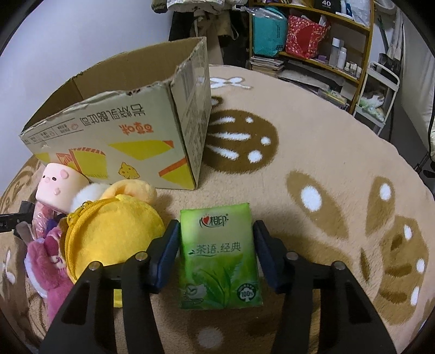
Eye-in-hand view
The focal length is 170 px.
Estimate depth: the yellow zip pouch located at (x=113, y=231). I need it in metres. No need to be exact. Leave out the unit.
0.09
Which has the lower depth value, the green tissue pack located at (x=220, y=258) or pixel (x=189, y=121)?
green tissue pack located at (x=220, y=258)
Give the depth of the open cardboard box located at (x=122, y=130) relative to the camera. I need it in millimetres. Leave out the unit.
99
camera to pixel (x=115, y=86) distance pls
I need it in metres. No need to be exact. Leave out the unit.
0.20
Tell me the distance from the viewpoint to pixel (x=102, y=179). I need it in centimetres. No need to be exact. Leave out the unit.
16
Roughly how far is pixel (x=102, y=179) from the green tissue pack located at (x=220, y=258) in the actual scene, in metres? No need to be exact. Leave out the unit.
0.16
